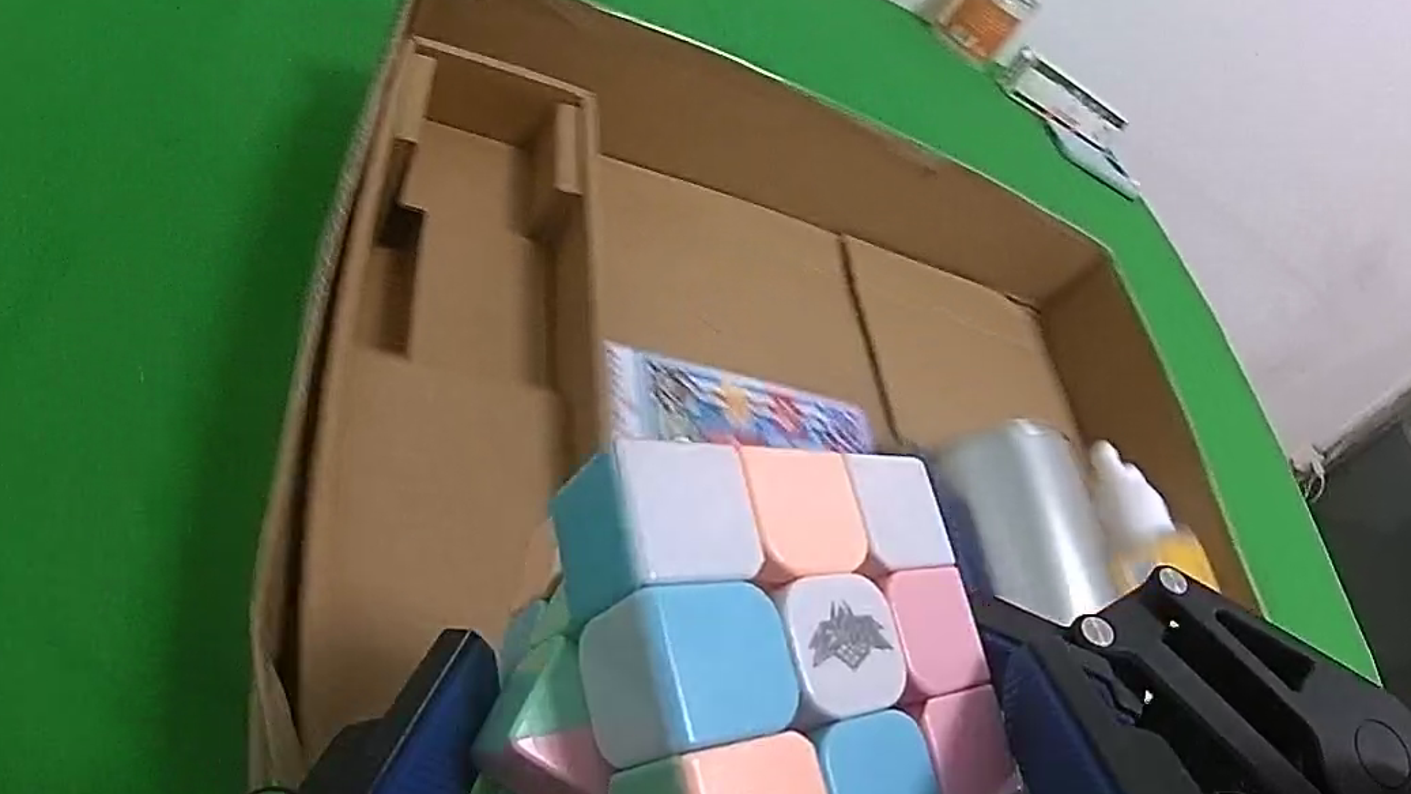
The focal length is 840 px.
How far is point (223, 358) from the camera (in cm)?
25.3
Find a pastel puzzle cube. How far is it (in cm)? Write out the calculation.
Position in the image: (772, 673)
Opposite edges: (583, 691), (787, 642)
Span in pixels = √((787 - 583)² + (691 - 642)²) = 210 px
Real span ≈ 2.6 cm
Distance from the camera = focal length · real span / span in pixels = 840 · 2.6 / 210 = 10.4 cm
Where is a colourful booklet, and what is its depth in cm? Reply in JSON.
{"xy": [731, 414], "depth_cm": 30.4}
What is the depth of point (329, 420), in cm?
19.0
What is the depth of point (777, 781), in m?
0.093
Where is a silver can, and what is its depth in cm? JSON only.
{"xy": [1017, 523], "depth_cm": 29.7}
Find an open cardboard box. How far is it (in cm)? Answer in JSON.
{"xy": [309, 428], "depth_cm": 18.6}
